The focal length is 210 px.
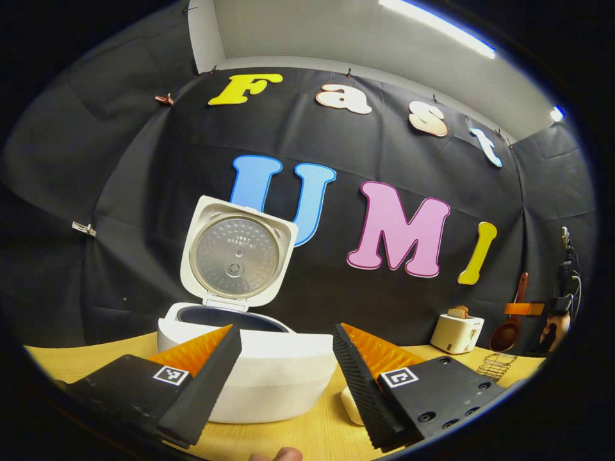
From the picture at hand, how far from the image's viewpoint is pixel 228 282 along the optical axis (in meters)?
0.439

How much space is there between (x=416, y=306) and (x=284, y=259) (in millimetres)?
533

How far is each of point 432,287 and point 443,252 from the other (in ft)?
0.486

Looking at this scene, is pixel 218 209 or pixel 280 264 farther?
pixel 280 264

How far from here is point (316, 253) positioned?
1.977 feet

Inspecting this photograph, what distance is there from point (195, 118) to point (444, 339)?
1444mm

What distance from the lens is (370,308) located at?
24.28 inches

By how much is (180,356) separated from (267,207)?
0.544 m

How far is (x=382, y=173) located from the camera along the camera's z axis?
2.068 feet

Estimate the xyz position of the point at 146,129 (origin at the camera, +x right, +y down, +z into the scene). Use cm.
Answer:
(-67.5, -50.9, 56.9)

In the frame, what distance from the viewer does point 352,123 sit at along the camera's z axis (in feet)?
2.201

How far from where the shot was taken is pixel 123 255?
0.501 m

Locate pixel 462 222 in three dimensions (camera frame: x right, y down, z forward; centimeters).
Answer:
(61.0, -4.0, 63.2)

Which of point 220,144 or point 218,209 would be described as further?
point 220,144

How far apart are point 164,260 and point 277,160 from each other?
0.550 meters

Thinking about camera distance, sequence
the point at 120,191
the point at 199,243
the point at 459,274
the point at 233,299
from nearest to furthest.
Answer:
1. the point at 199,243
2. the point at 233,299
3. the point at 120,191
4. the point at 459,274

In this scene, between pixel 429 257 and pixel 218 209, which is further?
pixel 429 257

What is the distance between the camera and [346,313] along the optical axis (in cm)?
61.2

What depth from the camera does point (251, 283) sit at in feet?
1.533

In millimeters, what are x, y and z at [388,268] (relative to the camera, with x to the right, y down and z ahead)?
(263, 137, 615)

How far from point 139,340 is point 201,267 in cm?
27.8

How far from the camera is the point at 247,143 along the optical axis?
625 millimetres

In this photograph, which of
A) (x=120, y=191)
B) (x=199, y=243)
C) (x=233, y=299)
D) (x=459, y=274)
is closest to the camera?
(x=199, y=243)
